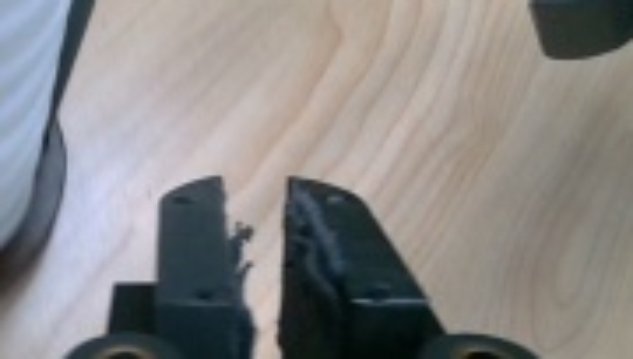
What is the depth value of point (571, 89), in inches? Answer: ~13.9 inches
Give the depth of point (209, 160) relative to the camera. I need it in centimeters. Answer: ~24.9 centimeters
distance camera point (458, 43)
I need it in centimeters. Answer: ~33.8 centimeters
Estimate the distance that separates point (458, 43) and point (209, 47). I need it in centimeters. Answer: ~11.4 centimeters
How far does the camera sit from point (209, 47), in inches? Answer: ~10.9 inches
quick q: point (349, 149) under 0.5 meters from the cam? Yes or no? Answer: Yes
